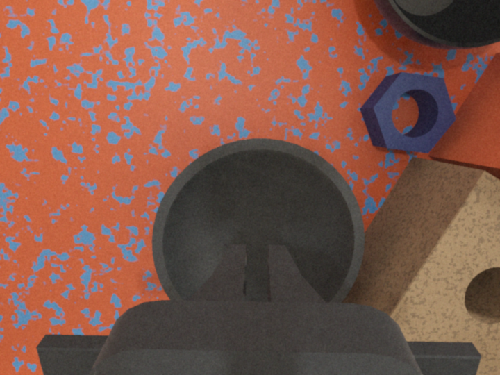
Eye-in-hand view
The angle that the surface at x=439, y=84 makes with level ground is 0°.
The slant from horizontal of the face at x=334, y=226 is 61°.
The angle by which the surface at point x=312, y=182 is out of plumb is 33°.
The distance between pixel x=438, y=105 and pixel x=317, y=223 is 3.4 inches.
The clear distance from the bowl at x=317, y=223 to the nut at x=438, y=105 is 1.3 inches.
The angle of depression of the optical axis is 80°.
